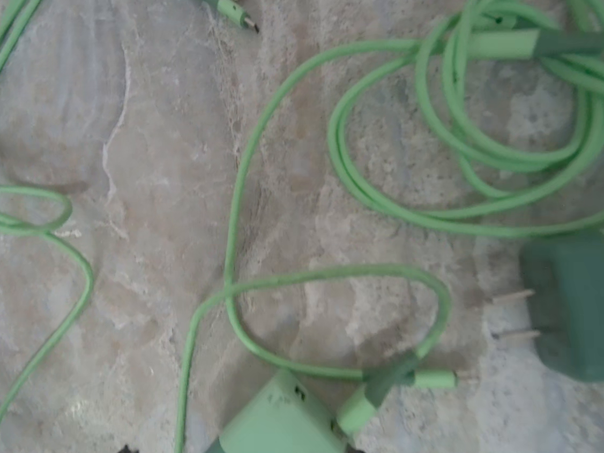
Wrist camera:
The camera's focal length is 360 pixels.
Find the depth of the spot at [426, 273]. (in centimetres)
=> approximately 15.1 centimeters
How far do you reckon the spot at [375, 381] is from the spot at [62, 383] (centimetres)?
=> approximately 15.4 centimeters
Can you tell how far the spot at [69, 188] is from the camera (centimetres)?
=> approximately 17.4 centimeters
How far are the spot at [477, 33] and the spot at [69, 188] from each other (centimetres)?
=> approximately 18.7 centimeters
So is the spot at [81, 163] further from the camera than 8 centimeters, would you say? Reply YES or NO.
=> YES
